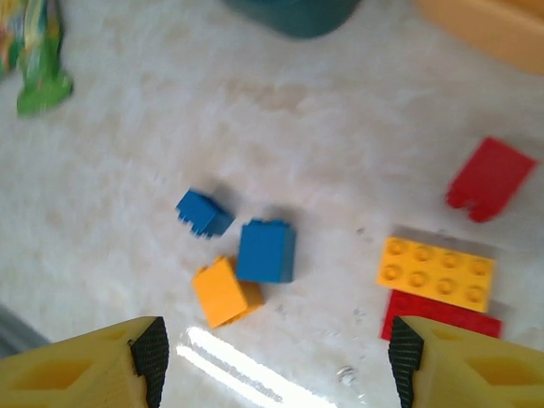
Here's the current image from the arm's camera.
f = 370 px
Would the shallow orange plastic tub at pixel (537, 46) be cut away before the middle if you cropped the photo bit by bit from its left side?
No
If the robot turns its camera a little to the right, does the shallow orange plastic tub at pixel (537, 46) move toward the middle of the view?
Yes
